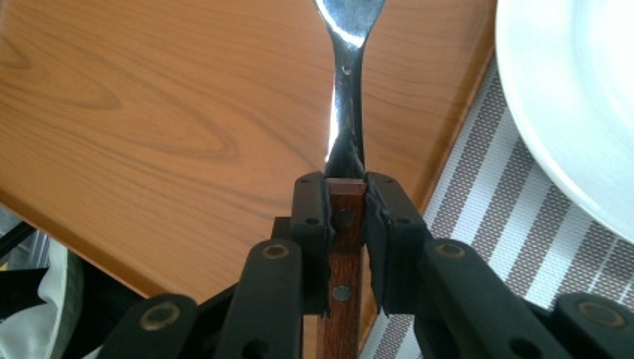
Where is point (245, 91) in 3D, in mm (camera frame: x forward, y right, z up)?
(211, -46, 57)

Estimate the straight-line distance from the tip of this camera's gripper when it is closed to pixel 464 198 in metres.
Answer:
0.096

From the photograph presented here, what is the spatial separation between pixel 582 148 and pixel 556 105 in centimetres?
2.1

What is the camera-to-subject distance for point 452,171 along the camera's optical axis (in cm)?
17.8

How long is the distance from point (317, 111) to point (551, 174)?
0.122m

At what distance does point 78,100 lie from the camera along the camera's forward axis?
0.253 metres

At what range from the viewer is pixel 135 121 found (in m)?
0.238

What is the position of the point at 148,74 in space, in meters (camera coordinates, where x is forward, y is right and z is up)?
(0.232, -0.120, 0.076)

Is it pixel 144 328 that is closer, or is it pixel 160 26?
pixel 144 328

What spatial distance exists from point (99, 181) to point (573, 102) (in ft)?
0.990

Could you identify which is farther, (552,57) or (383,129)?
(383,129)

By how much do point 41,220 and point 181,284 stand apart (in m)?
0.145

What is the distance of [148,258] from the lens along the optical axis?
0.788 ft

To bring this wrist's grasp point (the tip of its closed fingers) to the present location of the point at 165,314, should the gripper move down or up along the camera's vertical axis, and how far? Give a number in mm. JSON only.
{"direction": "down", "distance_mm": 17}

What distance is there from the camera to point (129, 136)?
24.0 centimetres

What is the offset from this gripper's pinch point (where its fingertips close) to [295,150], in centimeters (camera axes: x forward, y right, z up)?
(9.1, -2.2, 2.5)

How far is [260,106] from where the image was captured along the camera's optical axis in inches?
8.20

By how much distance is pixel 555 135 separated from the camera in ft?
0.442

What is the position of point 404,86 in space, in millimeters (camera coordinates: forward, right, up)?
(180, 49, 52)

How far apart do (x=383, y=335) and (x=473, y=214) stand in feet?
0.289

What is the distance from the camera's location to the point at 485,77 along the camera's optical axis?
6.71 inches

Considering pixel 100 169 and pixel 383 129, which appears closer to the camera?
pixel 383 129

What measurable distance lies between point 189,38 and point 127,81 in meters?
0.060

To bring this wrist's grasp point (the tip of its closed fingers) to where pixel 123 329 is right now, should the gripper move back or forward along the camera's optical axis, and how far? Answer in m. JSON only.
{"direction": "back", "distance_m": 0.061}

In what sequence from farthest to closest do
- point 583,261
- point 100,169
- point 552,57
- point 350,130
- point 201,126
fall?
point 100,169
point 201,126
point 583,261
point 552,57
point 350,130

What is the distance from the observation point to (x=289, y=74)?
0.201 metres

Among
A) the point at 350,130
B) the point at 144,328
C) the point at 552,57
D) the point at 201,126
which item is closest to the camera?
the point at 144,328
